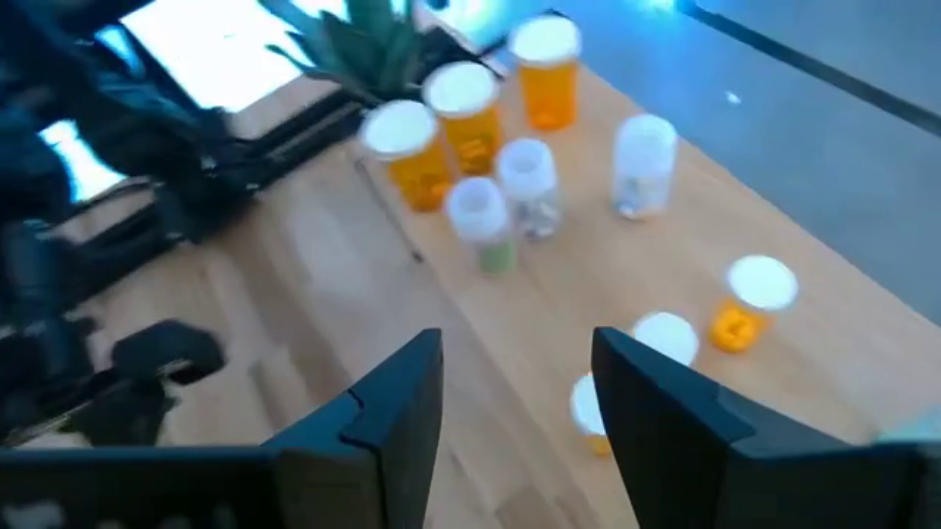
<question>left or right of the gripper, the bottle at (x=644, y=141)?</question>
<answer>Right.</answer>
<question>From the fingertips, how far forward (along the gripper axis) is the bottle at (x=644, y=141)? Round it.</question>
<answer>17 cm more.</answer>
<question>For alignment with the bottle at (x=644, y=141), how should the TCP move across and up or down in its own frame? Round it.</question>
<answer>It's 8 cm to the right and 3 cm up.</answer>
